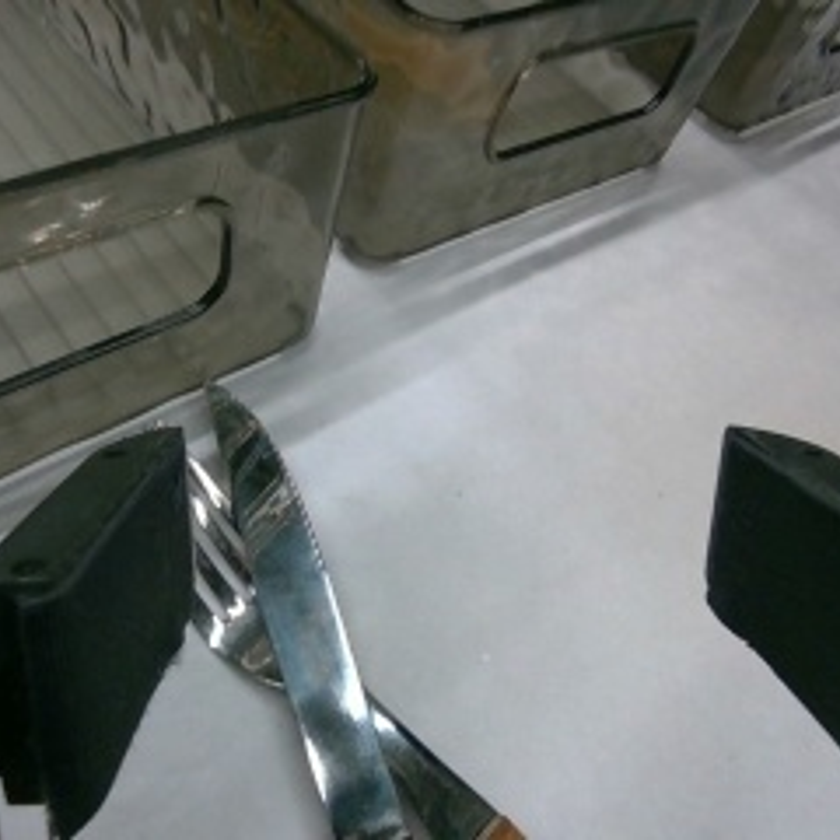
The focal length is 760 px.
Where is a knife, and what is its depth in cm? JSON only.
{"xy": [292, 586], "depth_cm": 16.0}
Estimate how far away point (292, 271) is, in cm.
17.4
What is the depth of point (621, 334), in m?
0.23
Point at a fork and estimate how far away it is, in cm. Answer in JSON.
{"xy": [432, 778], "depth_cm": 14.4}
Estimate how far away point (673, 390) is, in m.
0.22
